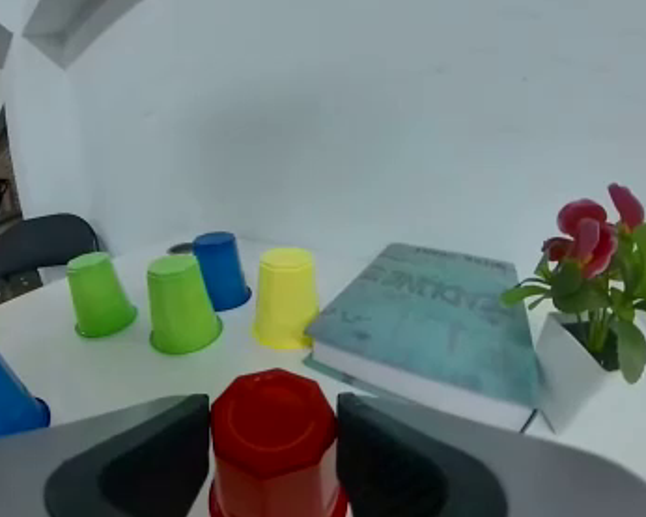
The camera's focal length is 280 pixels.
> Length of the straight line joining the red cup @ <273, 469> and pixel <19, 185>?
approx 147.4 cm
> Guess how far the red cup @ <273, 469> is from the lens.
The depth is 9.0 cm.
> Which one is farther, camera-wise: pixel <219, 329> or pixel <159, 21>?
I'd go with pixel <159, 21>.
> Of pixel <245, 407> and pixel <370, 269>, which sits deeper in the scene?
Looks like pixel <370, 269>.
